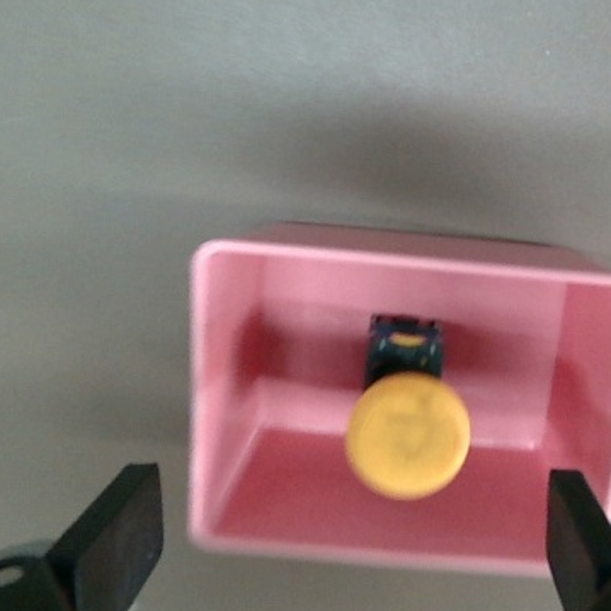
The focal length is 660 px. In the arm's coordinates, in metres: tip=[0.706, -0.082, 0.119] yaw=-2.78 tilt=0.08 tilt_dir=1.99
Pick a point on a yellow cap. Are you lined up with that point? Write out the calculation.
Yellow cap: pixel (409, 429)
Going straight down, the gripper lands at: (367, 411)
Offset right in the image ≈ 0.013 m
Offset up in the image ≈ -0.006 m
Image right, in the arm's axes = (cos(yaw), sin(yaw)) = (cos(-2.78), sin(-2.78)) = (-0.935, -0.354)
Image up, in the arm's axes = (-sin(yaw), cos(yaw)) = (0.354, -0.935)
Move = offset right × image right + offset up × image up = 0.013 × (-0.935, -0.354) + (-0.006) × (0.354, -0.935) = (-0.014, 0.001) m
Target = tip + move = (0.706, -0.082) + (-0.014, 0.001) = (0.692, -0.081) m
Length of the move = √((-0.014)² + 0.001²) = 0.014 m
Lined up (within 0.02 m)? 0.014 < 0.02, so yes
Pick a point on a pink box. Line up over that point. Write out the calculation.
Pink box: pixel (545, 332)
Going straight down, the gripper lands at: (367, 411)
Offset right in the image ≈ 0.073 m
Offset up in the image ≈ -0.002 m
Image right, in the arm's axes = (cos(yaw), sin(yaw)) = (cos(-2.78), sin(-2.78)) = (-0.935, -0.354)
Image up, in the arm's axes = (-sin(yaw), cos(yaw)) = (0.354, -0.935)
Move = offset right × image right + offset up × image up = 0.073 × (-0.935, -0.354) + (-0.002) × (0.354, -0.935) = (-0.069, -0.024) m
Target = tip + move = (0.706, -0.082) + (-0.069, -0.024) = (0.637, -0.106) m
Length of the move = √((-0.069)² + (-0.024)²) = 0.073 m
Lined up before the move (within 0.02 m)? 0.073 ≥ 0.02, so no
